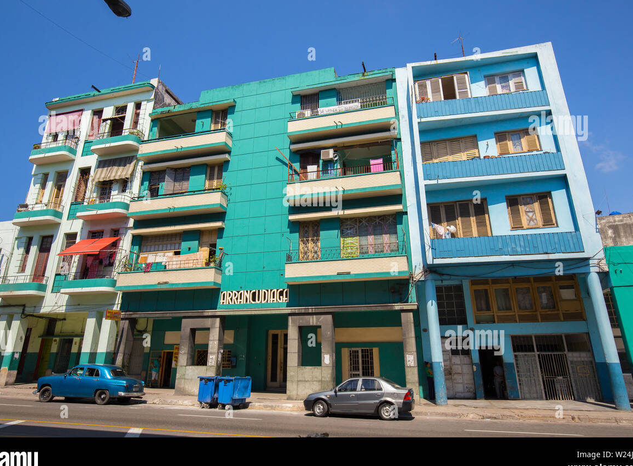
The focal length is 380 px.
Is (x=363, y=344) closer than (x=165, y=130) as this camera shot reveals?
Yes

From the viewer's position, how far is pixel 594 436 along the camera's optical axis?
11.0m

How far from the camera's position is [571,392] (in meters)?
18.9

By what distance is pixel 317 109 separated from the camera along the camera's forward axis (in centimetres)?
2426

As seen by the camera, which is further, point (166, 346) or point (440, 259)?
point (166, 346)

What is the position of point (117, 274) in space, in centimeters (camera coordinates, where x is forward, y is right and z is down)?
(2512, -1317, 275)

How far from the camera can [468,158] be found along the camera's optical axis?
2145 cm

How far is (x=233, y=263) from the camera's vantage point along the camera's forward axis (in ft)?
77.0

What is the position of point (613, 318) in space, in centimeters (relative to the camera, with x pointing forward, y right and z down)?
(2068, 1588, 455)

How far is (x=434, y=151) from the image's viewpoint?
2206cm

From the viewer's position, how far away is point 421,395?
1951 centimetres

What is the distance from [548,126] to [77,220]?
31.1 m

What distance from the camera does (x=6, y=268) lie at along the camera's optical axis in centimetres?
2832

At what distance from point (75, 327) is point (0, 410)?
51.3 ft

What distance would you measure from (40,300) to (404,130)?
2726cm

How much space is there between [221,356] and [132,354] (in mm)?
8135

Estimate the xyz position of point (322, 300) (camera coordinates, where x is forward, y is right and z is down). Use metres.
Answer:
(21.44, 0.33, 3.74)

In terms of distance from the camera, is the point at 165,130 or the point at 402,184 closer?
the point at 402,184

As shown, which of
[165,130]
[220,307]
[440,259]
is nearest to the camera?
[440,259]

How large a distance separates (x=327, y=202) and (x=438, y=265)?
7237mm

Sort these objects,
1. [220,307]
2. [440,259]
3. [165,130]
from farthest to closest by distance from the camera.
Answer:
1. [165,130]
2. [220,307]
3. [440,259]

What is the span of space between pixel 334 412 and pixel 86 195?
24.1 meters

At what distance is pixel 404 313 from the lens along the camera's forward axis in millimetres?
19601
